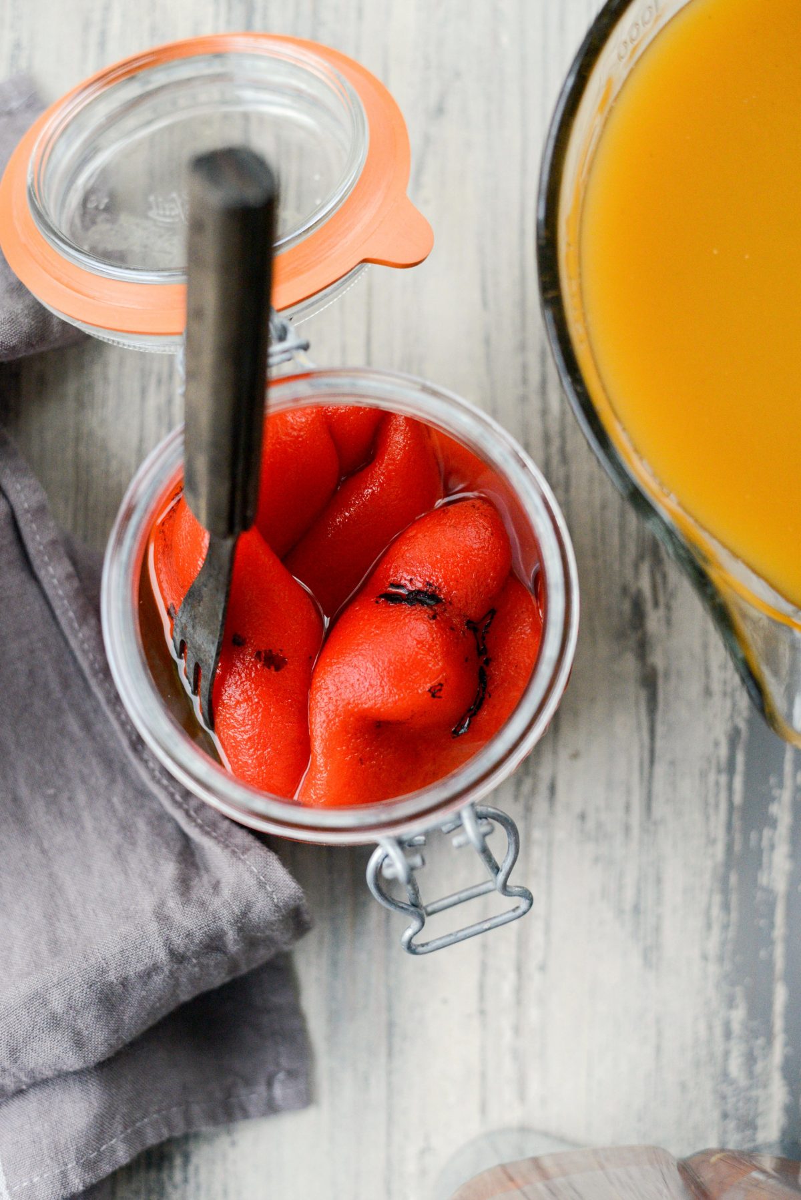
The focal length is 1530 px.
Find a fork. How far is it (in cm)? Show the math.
Pixel: (221, 382)
Endpoints: (207, 723), (235, 147)
Apparent size = √((235 - 207)² + (723 - 147)²) = 577 px
True size ≈ 9.8 cm
Depth = focal length × true size / apparent size = 1530 × 9.8 / 577 = 26.0 cm
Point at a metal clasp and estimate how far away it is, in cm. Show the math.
Pixel: (414, 861)
Endpoints: (380, 902), (519, 851)
Apparent size = √((519 - 380)² + (902 - 851)²) = 148 px
True size ≈ 3.3 cm
Depth = focal length × true size / apparent size = 1530 × 3.3 / 148 = 34.1 cm
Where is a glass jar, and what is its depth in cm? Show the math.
Pixel: (414, 807)
Endpoints: (299, 374), (434, 946)
Apparent size = √((434 - 299)² + (946 - 374)²) = 588 px
True size ≈ 12.9 cm
Depth = focal length × true size / apparent size = 1530 × 12.9 / 588 = 33.6 cm
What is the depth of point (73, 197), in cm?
39.6
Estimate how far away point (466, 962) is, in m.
0.40
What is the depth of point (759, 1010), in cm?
40.7
